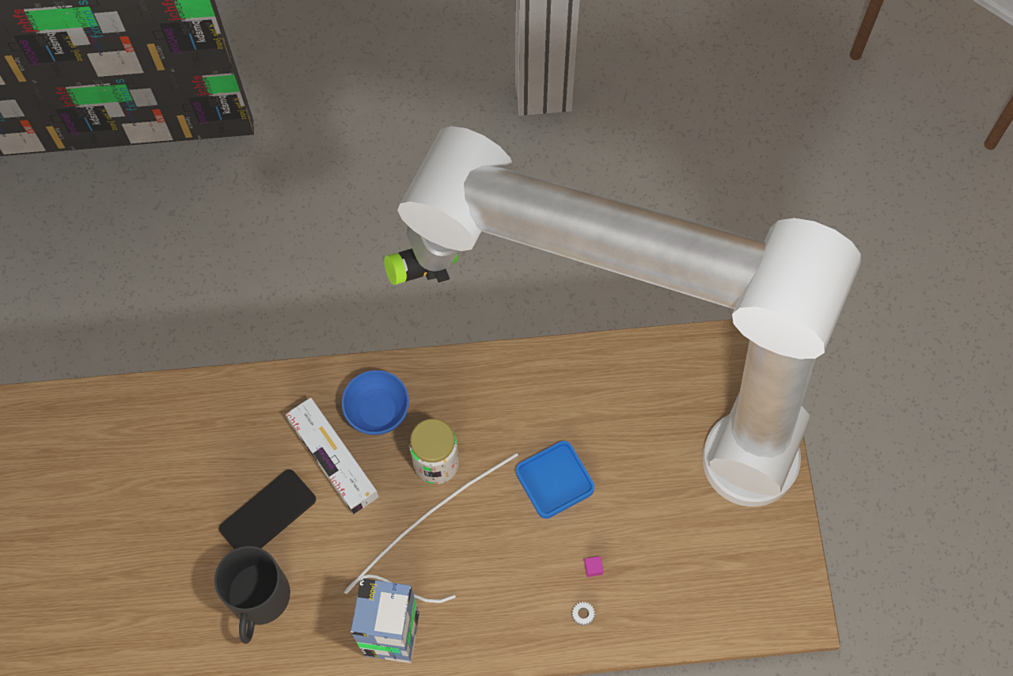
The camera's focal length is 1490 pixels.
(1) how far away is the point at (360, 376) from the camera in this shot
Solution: The depth is 226 cm.
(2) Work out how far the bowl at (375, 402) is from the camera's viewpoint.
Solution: Roughly 229 cm from the viewpoint.
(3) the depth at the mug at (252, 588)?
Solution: Roughly 218 cm from the viewpoint.
